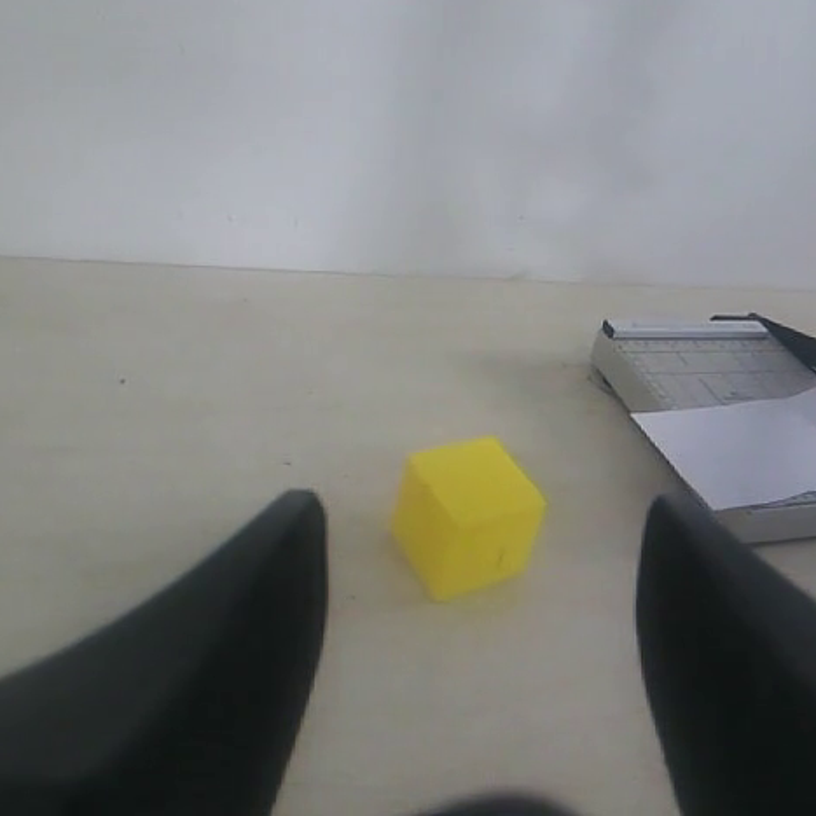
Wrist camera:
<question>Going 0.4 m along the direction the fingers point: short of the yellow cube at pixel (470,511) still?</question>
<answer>Nope</answer>
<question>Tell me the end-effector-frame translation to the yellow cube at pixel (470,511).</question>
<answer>Left 0.005 m, down 0.168 m, forward 0.297 m</answer>
